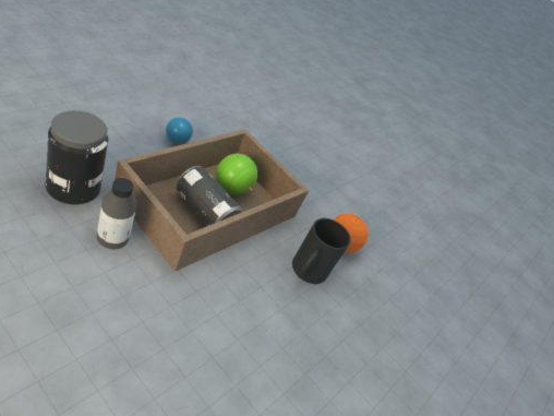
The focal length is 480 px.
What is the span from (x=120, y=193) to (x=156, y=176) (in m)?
0.20

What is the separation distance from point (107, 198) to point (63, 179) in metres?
0.10

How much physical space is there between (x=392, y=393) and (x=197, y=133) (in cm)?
65.6

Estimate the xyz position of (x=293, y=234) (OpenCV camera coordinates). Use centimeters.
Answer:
(3.3, 5.1, 95.1)

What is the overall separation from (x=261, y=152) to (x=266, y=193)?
0.09m

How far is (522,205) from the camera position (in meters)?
1.36

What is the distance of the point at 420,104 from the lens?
5.323ft

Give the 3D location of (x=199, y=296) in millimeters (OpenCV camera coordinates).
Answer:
(-125, 141, 770)

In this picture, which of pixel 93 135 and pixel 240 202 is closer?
pixel 93 135

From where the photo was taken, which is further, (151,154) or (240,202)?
(240,202)

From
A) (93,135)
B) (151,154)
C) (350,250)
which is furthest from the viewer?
(350,250)

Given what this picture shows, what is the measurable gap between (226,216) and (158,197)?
14.5cm

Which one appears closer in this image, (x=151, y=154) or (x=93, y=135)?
(x=93, y=135)

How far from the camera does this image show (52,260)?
72.2cm

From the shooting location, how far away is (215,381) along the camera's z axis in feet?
2.23

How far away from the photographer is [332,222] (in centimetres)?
86.4

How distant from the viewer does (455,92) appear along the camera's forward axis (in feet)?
5.96

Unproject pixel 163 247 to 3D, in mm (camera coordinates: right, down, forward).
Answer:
(-188, 65, 792)

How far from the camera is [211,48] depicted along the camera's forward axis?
1.39 m

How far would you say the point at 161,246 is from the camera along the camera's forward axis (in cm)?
79.3

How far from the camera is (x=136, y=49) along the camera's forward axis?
1.24 metres

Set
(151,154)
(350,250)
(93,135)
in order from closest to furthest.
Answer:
(93,135) → (151,154) → (350,250)

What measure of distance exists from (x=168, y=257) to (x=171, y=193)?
0.16 m
